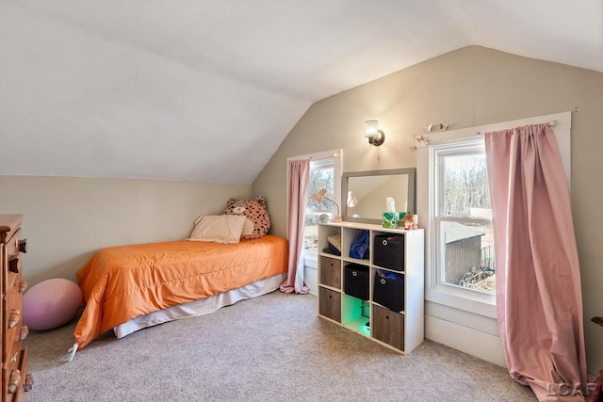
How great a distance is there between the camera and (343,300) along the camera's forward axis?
2.61 meters

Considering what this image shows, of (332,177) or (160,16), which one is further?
(332,177)

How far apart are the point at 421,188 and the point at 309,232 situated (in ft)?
5.44

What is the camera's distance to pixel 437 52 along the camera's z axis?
2.24m

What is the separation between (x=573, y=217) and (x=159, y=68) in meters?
3.19

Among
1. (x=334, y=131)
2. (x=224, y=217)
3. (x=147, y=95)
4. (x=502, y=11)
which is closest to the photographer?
(x=502, y=11)

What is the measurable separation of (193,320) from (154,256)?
0.74m

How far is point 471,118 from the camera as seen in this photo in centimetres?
213

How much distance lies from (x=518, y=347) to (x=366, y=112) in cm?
227

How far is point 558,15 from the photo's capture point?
1.23 meters

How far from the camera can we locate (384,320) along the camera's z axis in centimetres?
229

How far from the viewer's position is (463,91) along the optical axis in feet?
7.14

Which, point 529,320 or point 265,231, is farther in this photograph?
point 265,231

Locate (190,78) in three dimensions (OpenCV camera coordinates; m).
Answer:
(-1.01, -1.11, 2.50)

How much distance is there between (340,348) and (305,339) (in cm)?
31

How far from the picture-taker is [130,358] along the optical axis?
2078 mm

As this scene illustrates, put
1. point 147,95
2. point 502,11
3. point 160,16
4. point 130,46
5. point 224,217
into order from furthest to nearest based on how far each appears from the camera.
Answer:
1. point 224,217
2. point 147,95
3. point 130,46
4. point 160,16
5. point 502,11

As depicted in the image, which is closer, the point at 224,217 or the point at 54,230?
the point at 54,230

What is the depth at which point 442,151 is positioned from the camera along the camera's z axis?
2.34 m

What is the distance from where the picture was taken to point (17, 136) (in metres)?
2.34

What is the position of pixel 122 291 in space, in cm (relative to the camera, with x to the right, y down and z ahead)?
(-150, 76, 231)

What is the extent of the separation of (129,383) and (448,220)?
263cm

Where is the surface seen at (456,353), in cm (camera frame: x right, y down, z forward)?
(121, 120, 216)
